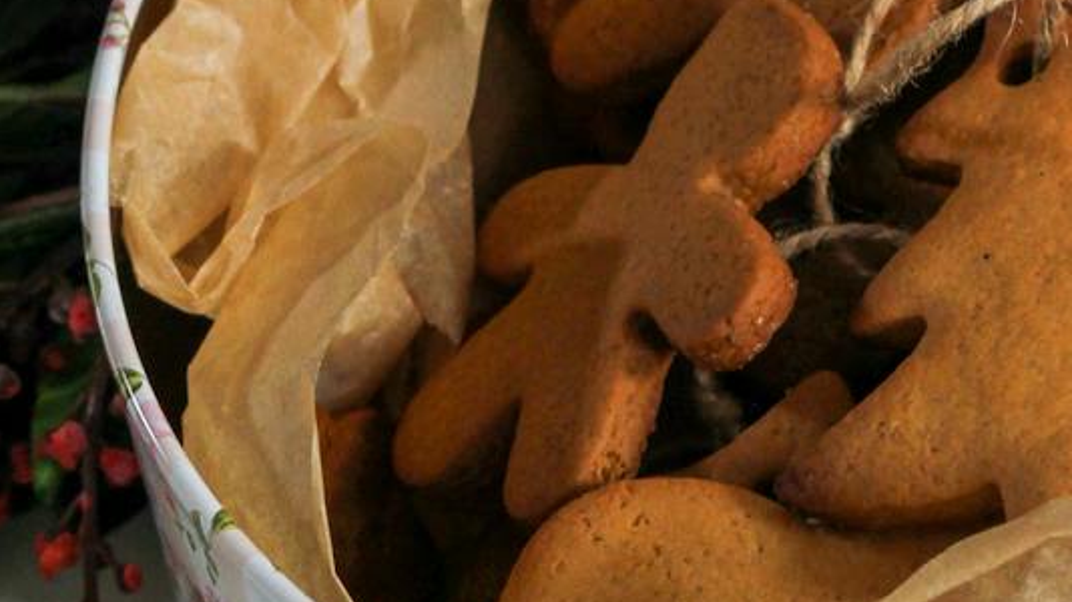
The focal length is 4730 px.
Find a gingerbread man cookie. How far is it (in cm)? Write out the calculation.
Position in the image: (631, 271)
Endpoints: (456, 482), (824, 31)
Apparent size = √((824 - 456)² + (482 - 31)²) = 582 px
Real size ≈ 7.1 cm
Distance = focal length · real size / apparent size = 4730 · 7.1 / 582 = 57.7 cm
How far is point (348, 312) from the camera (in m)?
0.601
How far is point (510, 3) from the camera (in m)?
0.650
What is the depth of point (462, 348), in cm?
60.9
